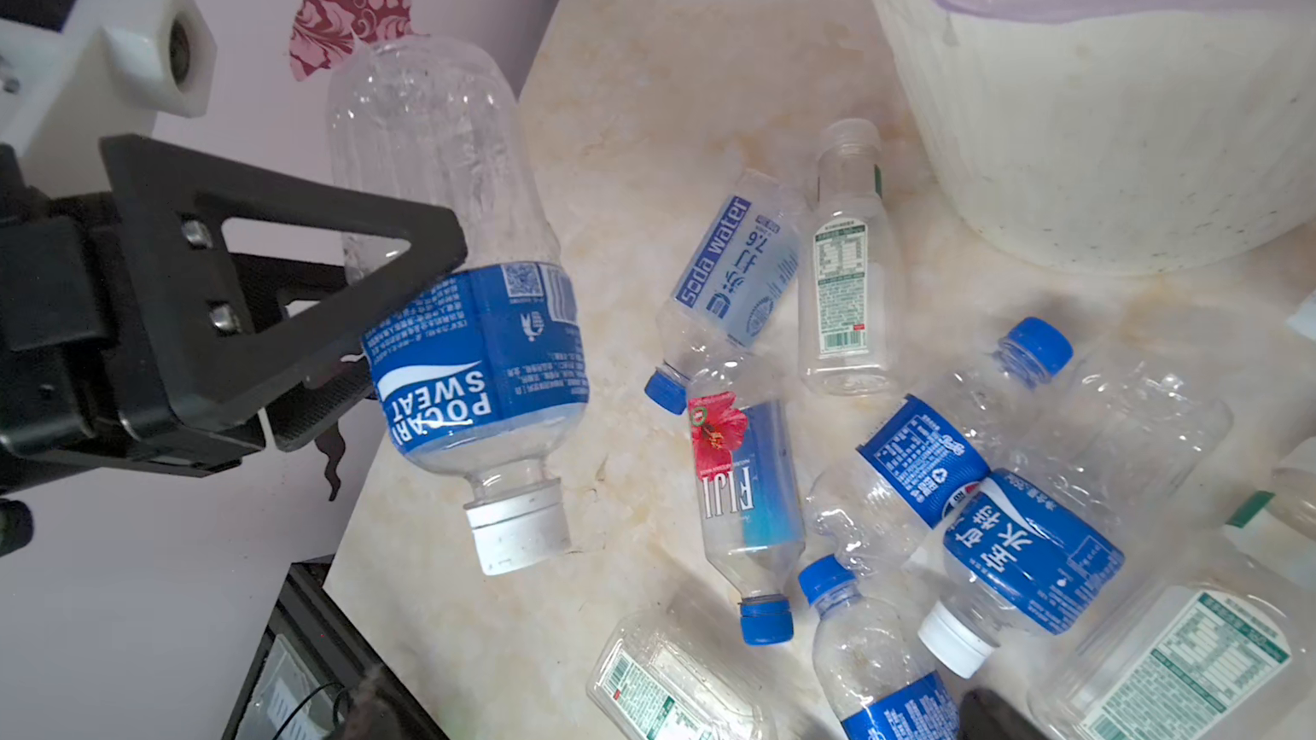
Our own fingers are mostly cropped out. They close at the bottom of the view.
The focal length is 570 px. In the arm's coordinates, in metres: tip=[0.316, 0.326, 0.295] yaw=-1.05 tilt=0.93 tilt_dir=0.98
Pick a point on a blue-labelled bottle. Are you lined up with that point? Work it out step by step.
Blue-labelled bottle: pixel (890, 489)
Going straight down, the gripper lands at: (909, 645)
Error right in the image: about 0.002 m
Error up in the image: about 0.072 m
Image right, in the arm's axes = (cos(yaw), sin(yaw)) = (cos(-1.05), sin(-1.05)) = (0.498, -0.867)
Image up, in the arm's axes = (-sin(yaw), cos(yaw)) = (0.867, 0.498)
Move = error right * image right + error up * image up = 0.002 * (0.498, -0.867) + 0.072 * (0.867, 0.498) = (0.063, 0.034) m
New position = tip + move = (0.316, 0.326) + (0.063, 0.034) = (0.379, 0.360) m
Distance to move = sqrt(0.063^2 + 0.034^2) = 0.072 m
Lined up (within 0.02 m)? 0.072 >= 0.02, so no
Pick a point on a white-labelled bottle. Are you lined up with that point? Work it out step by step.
White-labelled bottle: pixel (668, 691)
Going straight down, the gripper lands at: (909, 645)
Error right in the image: about -0.133 m
Error up in the image: about -0.024 m
Image right, in the arm's axes = (cos(yaw), sin(yaw)) = (cos(-1.05), sin(-1.05)) = (0.498, -0.867)
Image up, in the arm's axes = (-sin(yaw), cos(yaw)) = (0.867, 0.498)
Move = error right * image right + error up * image up = -0.133 * (0.498, -0.867) + (-0.024) * (0.867, 0.498) = (-0.087, 0.103) m
New position = tip + move = (0.316, 0.326) + (-0.087, 0.103) = (0.229, 0.429) m
Distance to move = sqrt((-0.087)^2 + 0.103^2) = 0.135 m
Lined up (within 0.02 m)? 0.135 >= 0.02, so no
